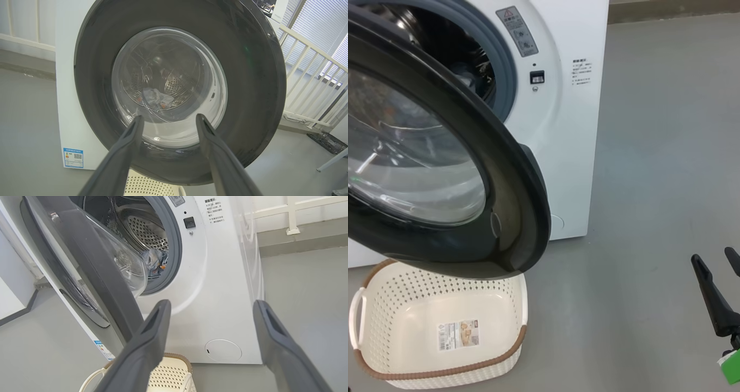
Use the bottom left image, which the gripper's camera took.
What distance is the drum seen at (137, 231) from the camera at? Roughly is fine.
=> About 794 mm.
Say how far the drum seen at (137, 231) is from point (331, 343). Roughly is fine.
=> approx 740 mm
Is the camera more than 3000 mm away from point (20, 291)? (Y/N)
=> N
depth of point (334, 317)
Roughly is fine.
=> Its depth is about 599 mm.
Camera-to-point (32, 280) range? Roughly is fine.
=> Looks like 1746 mm.
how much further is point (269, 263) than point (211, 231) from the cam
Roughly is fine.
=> Point (269, 263) is 619 mm farther back.
